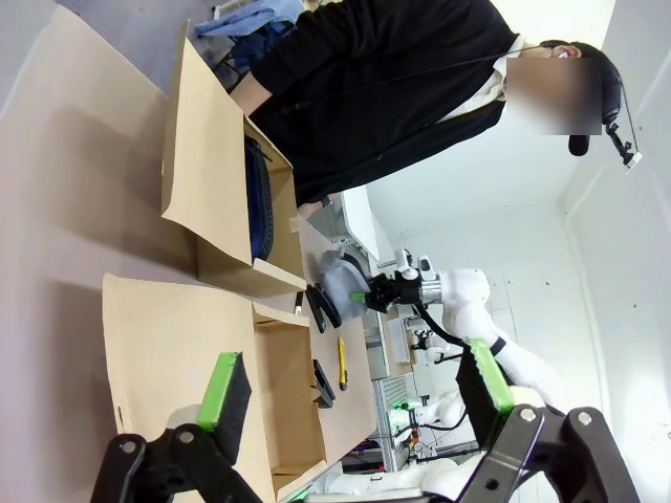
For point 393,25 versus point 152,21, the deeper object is point 152,21.
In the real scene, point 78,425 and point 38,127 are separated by 27.7 cm, point to point.
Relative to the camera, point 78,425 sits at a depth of 25.5 cm.
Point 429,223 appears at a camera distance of 387.1 cm.
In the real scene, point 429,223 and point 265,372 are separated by 349.6 cm, point to point.
